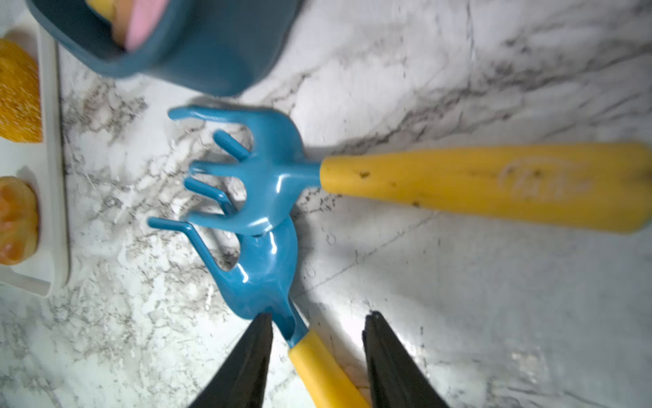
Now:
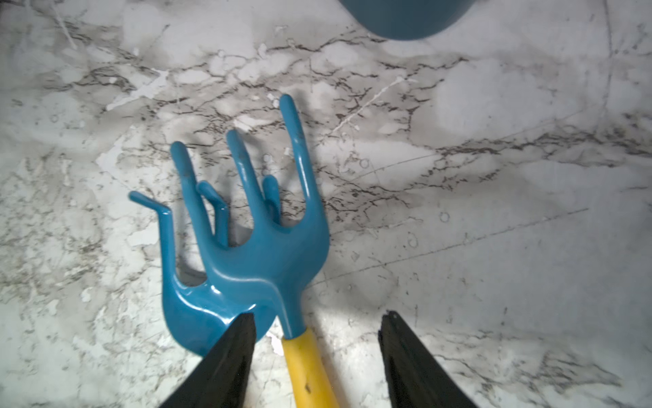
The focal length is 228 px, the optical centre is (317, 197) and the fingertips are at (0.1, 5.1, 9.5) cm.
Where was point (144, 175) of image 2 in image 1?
[139, 262]
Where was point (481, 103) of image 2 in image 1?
[333, 110]
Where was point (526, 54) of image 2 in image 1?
[362, 37]
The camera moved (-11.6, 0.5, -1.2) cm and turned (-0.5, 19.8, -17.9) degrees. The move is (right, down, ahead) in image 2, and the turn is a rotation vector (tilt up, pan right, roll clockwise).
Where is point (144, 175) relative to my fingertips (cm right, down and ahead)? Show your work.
In image 1: (139, 262)
Lens distortion: small
Without the rotation = (139, 262) rotated by (0.5, -19.8, 17.9) degrees = (-64, 189)
Shift in x = -64 - 144 = -208 px
Pixels from centre = -64 - 317 = -381 px
Depth = (focal length * move right - pixels from centre * move ahead) / shift = (228 * (-11.6) - (-381) * (-1.2)) / (-208) = (-2644.8 - 457.2) / (-208) = -3102 / (-208) = 14.9 cm
Right of the camera = (x - centre x) * depth / focal length = (144 - 317) * 14.9 / 228 = -11.3 cm
Down from the camera = (y - centre y) * depth / focal length = (175 - 197) * 14.9 / 228 = -1.4 cm
Offset = (right, down, depth) - fingertips = (-11.3, -1.4, 14.9) - (0.1, 5.1, 9.5) = (-11.4, -6.5, 5.4) cm
Would the fingertips close on that exact spot? no
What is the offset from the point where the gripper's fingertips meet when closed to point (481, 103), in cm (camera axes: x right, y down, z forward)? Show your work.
In image 1: (333, 110)
Lens distortion: small
Without the rotation = (333, 110) rotated by (0.5, -19.8, 17.9) degrees = (281, 103)
Shift in x = 281 - 481 = -200 px
Pixels from centre = 281 - 317 = -36 px
Depth = (focal length * move right - pixels from centre * move ahead) / shift = (228 * (-11.6) - (-36) * (-1.2)) / (-200) = (-2644.8 - 43.2) / (-200) = -2688 / (-200) = 13.4 cm
Right of the camera: about 9.7 cm
Down from the camera: about -5.2 cm
Offset = (right, down, depth) - fingertips = (9.7, -5.2, 13.4) - (0.1, 5.1, 9.5) = (9.6, -10.3, 3.9) cm
Would the fingertips close on that exact spot? no
